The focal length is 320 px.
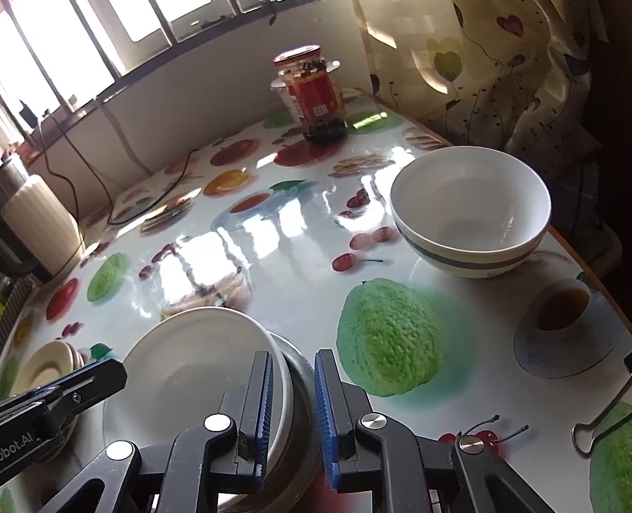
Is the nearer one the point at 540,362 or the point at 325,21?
the point at 540,362

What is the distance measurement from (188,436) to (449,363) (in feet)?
0.524

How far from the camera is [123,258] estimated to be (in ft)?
1.281

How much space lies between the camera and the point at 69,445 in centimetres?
19.7

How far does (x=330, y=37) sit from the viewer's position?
0.531m

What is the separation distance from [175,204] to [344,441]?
0.459 m

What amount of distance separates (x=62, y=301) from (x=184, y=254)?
9.95 inches

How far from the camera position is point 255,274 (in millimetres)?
283

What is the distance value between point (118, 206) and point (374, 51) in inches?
22.53

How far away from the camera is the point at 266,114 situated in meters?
0.608

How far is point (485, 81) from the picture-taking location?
0.405m

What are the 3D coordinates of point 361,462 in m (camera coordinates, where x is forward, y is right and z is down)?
(0.065, 0.012, 0.049)

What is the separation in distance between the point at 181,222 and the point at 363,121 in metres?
0.297

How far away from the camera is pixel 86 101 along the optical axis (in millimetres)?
495

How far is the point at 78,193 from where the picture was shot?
583 millimetres

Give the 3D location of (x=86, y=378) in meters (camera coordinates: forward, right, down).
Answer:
(0.121, -0.114, 0.060)

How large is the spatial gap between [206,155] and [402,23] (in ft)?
1.400

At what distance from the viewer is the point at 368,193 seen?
12.44 inches

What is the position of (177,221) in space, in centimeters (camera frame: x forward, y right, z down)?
(40.7, -18.8, -5.0)

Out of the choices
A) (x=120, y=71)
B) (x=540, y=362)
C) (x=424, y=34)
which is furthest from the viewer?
(x=120, y=71)

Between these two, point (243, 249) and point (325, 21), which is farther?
point (325, 21)

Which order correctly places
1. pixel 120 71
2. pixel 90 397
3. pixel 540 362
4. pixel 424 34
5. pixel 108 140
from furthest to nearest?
1. pixel 108 140
2. pixel 120 71
3. pixel 424 34
4. pixel 540 362
5. pixel 90 397

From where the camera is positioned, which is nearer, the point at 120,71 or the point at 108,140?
the point at 120,71
